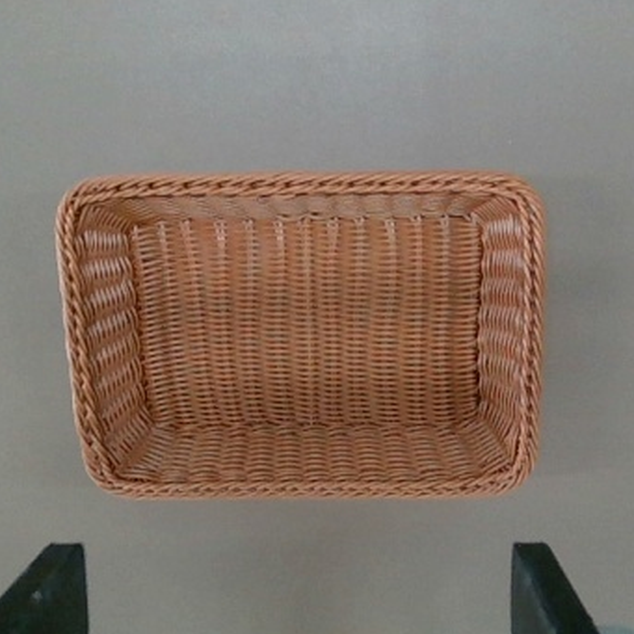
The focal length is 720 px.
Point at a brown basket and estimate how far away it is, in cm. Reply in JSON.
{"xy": [285, 333], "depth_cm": 58.0}
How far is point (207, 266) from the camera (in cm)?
56.8
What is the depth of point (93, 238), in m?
0.528
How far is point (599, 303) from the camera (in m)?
0.573
